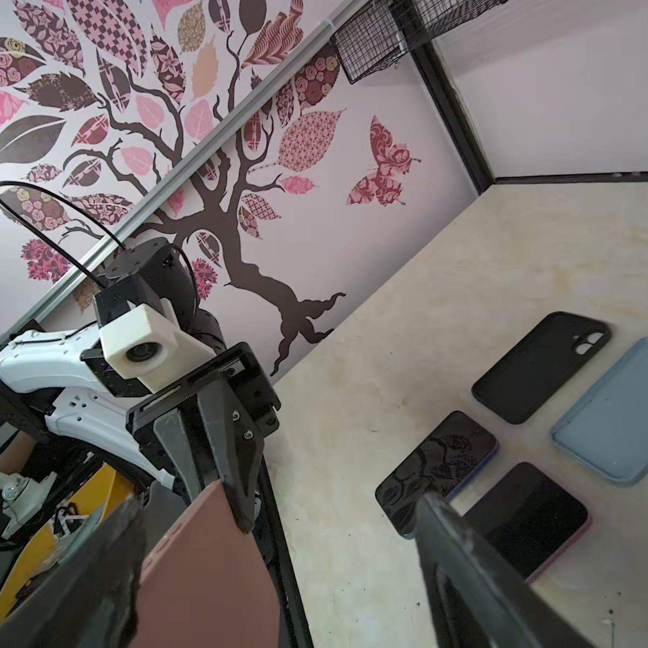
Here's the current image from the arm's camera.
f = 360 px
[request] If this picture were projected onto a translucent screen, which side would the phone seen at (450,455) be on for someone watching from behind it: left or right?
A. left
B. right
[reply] A
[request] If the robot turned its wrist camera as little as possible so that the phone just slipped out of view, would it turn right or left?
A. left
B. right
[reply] A
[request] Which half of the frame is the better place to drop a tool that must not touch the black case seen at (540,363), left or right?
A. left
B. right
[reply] A
